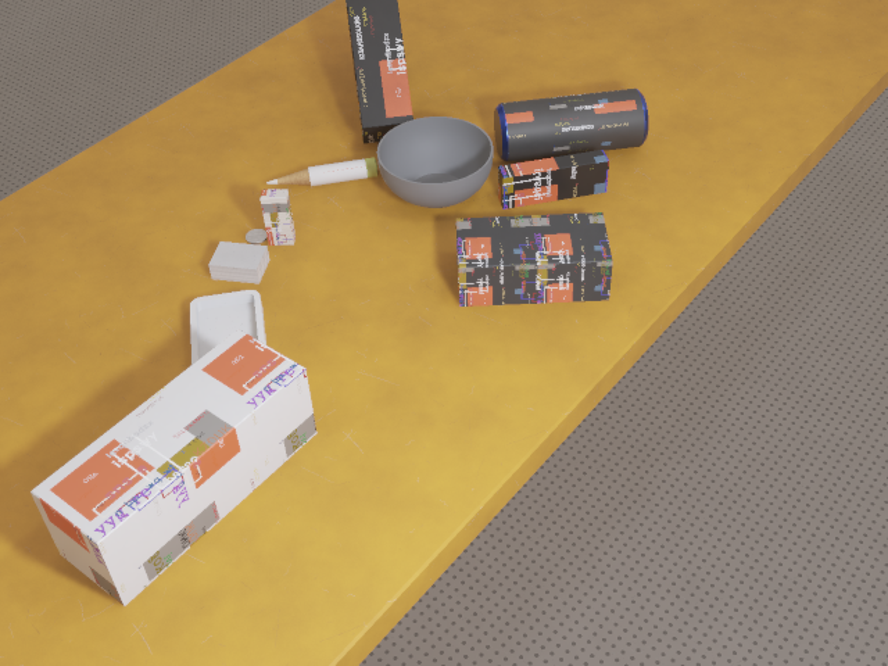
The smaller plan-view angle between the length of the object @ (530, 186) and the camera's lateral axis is 13°.
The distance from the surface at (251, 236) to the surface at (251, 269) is 0.060 m.
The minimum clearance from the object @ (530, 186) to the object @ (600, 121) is 0.027 m.
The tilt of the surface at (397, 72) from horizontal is 36°.
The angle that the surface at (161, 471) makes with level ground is 0°.
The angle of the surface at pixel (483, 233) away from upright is 90°.
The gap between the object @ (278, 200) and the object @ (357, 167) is 0.065 m.
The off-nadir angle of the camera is 45°.
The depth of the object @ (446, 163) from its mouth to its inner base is 0.043 m.
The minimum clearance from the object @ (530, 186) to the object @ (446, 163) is 0.006 m.
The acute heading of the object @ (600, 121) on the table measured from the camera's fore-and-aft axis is 84°.
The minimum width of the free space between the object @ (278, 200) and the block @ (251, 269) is 0.017 m.
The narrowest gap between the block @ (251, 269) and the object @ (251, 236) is 0.018 m.
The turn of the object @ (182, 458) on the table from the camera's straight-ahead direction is 40°.
